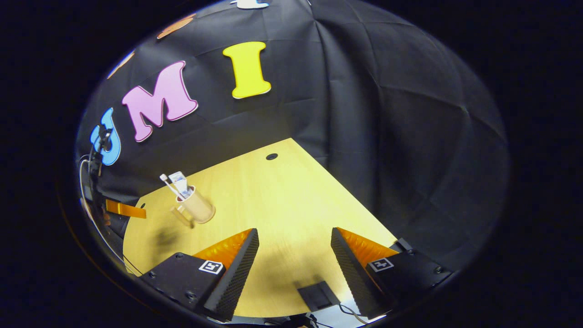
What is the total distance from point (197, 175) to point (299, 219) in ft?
1.954

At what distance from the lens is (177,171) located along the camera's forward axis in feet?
1.990

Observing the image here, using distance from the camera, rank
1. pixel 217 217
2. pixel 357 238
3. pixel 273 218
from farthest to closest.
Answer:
pixel 217 217
pixel 273 218
pixel 357 238

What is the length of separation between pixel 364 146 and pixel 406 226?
0.473 m

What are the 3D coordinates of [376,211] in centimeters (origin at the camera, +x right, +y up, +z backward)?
(45.0, -26.2, -65.5)

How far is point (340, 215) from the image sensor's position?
308mm

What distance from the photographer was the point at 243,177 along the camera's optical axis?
53.7 centimetres

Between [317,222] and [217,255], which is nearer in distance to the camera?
[217,255]

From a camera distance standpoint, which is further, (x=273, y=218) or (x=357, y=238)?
(x=273, y=218)

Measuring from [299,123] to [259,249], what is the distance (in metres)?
0.631

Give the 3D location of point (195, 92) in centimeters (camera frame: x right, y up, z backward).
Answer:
(-38.4, 34.0, -41.3)

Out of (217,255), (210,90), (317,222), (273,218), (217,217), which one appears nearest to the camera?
(217,255)

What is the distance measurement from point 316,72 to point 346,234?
700 mm

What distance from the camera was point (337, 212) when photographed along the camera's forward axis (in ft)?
1.045

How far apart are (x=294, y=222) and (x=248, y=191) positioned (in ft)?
0.702

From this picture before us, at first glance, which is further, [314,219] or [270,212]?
[270,212]

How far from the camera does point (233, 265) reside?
0.075 m

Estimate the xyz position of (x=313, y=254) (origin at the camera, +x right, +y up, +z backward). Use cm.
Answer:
(4.1, -19.2, -24.0)

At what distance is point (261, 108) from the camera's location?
584 millimetres

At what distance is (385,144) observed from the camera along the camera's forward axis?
48.5 cm

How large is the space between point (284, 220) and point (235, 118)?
1.666 feet

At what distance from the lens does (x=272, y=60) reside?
0.444m

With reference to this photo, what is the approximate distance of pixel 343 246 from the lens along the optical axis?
0.102 meters
